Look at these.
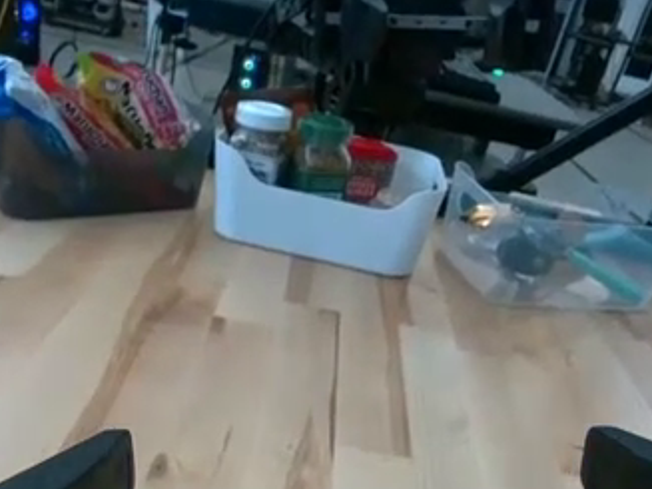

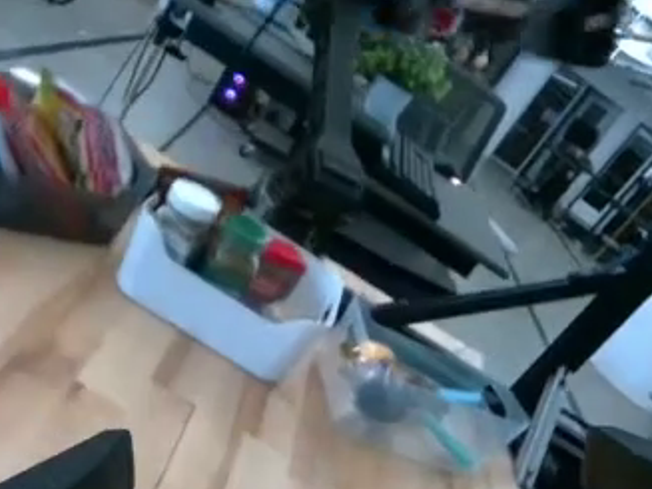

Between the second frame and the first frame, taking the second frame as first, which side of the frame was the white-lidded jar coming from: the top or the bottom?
the bottom
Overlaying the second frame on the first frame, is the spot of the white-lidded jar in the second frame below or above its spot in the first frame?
below
